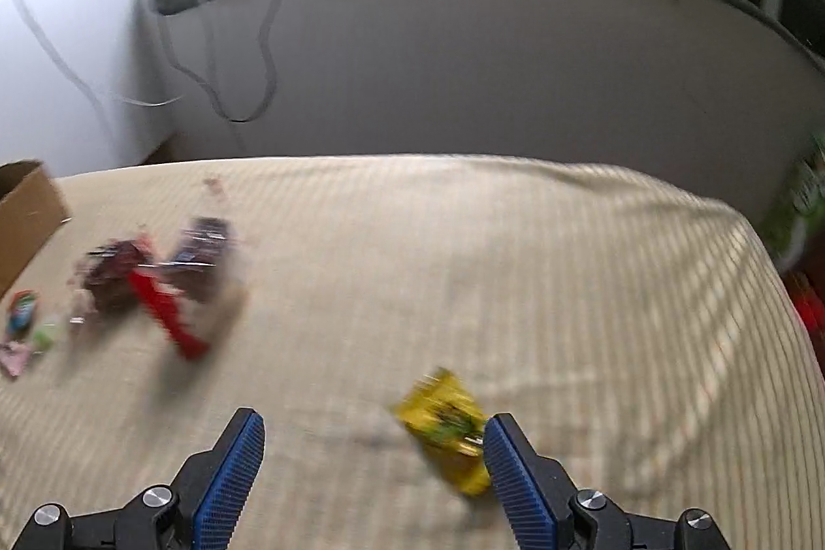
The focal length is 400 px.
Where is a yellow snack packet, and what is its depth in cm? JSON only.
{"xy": [438, 410], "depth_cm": 15.1}
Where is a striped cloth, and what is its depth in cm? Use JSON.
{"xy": [609, 307], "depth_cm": 18.2}
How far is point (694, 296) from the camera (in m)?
0.18
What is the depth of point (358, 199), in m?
0.25
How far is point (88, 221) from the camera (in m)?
0.28
